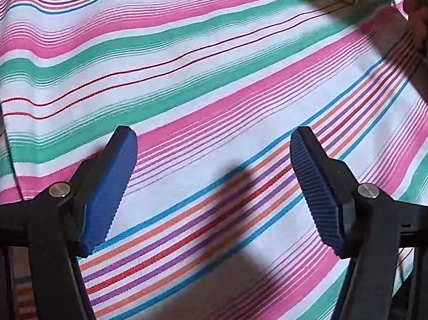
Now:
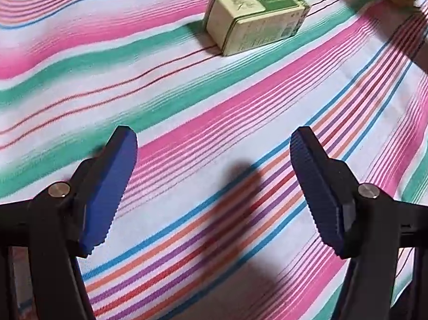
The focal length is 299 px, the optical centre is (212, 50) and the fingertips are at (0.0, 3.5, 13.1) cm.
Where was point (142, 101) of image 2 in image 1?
[177, 80]
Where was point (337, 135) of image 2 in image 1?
[337, 134]
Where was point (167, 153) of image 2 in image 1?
[199, 127]
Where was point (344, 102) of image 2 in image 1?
[346, 102]
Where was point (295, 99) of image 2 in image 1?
[312, 87]
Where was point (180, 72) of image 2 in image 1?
[213, 57]
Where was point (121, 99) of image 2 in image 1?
[158, 78]
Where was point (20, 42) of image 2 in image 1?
[63, 26]
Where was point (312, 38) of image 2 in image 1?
[329, 34]
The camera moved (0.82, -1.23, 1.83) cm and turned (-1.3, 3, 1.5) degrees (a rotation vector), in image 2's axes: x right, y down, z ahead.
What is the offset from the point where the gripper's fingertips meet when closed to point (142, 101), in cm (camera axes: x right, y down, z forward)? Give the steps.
Match in image 1: (177, 80)
Lens distortion: small
Without the rotation = (177, 80) rotated by (1.3, -3, -1.5) degrees = (162, 74)
Shift in y = 74 - 101 = -27 px
Pixels from centre = 74 - 50 = 24 px
Depth = (focal length × move down - pixels from centre × move ahead) / shift = (299 × (-1.23) - 24 × 1.83) / (-27) = (-367.77 - 43.92) / (-27) = -411.69 / (-27) = 15.2 cm
Right of the camera = (x - centre x) × depth / focal length = (142 - 212) × 15.2 / 299 = -3.6 cm
Down from the camera = (y - centre y) × depth / focal length = (101 - 50) × 15.2 / 299 = 2.6 cm
Offset = (right, down, depth) - fingertips = (-3.6, 2.6, 15.2) - (0.0, 3.5, 13.1) = (-3.6, -0.9, 2.1) cm
Would closing now pinch that exact spot? no
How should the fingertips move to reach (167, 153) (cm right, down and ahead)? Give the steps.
Match in image 1: (199, 127)
Lens distortion: too large to triangulate
Estimated depth ≈ 13.4 cm
Right of the camera ≈ -2.1 cm
Down from the camera ≈ 4.9 cm
Offset = (right, down, depth) - fingertips = (-2.1, 4.9, 13.4) - (0.0, 3.5, 13.1) = (-2.1, 1.4, 0.3) cm
Would closing now pinch that exact spot? maybe
